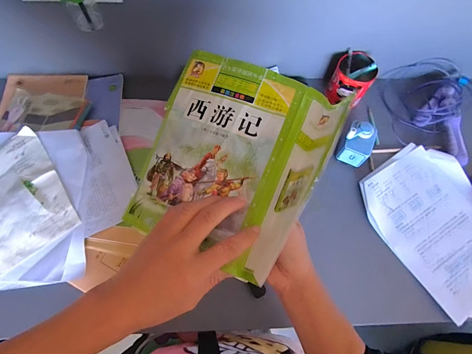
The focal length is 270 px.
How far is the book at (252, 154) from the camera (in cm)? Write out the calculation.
Endpoints: (313, 87), (223, 270)
True size ≈ 24.1 cm
Size in pixels = √((313 - 223)² + (270 - 87)²) = 204 px
Distance = focal length · true size / size in pixels = 270 · 24.1 / 204 = 31.9 cm
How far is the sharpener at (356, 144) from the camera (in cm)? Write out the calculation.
Endpoints: (367, 121), (349, 165)
True size ≈ 10.4 cm
Size in pixels = √((367 - 349)² + (165 - 121)²) = 48 px
Distance = focal length · true size / size in pixels = 270 · 10.4 / 48 = 58.5 cm
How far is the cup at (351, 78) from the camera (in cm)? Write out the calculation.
Endpoints: (360, 50), (333, 104)
True size ≈ 14.4 cm
Size in pixels = √((360 - 333)² + (104 - 50)²) = 60 px
Distance = focal length · true size / size in pixels = 270 · 14.4 / 60 = 64.8 cm
